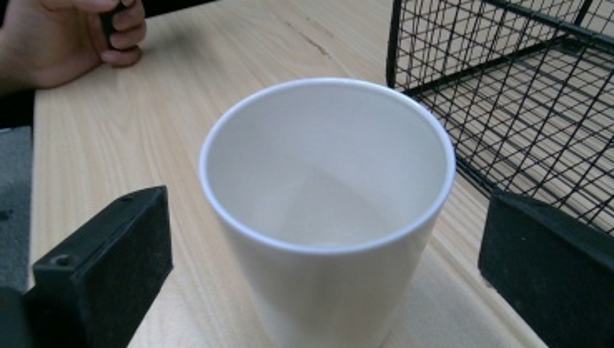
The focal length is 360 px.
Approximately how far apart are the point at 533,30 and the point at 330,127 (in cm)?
33.1

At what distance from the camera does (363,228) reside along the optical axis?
0.168 meters

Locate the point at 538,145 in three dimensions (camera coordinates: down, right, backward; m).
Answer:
(-0.019, 0.155, -0.249)

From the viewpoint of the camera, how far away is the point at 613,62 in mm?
318

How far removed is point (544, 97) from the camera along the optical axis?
0.947 ft

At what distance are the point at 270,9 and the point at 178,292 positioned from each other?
1.188 ft

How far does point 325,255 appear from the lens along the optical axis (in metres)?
0.081

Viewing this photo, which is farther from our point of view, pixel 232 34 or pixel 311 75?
pixel 232 34

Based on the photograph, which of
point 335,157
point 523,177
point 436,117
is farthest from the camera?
point 436,117

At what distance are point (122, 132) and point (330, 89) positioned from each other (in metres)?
0.213

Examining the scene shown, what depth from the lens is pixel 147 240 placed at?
78 millimetres

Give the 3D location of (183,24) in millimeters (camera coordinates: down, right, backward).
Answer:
(-175, -144, -415)

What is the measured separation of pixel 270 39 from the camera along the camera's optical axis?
37.9 centimetres

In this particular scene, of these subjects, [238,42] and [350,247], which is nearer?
[350,247]

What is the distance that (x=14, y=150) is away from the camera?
1.269m

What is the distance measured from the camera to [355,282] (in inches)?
3.63

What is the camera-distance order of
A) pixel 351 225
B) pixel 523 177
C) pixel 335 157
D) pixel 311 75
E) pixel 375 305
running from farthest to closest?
pixel 311 75, pixel 523 177, pixel 351 225, pixel 335 157, pixel 375 305

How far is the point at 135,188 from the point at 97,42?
0.631 feet

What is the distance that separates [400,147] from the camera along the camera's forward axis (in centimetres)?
13.0

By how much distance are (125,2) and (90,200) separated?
18.9 cm

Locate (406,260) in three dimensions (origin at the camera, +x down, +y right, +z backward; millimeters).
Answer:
(23, 26, -97)

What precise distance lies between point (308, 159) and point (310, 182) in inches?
0.48

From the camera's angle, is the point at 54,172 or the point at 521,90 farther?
the point at 521,90
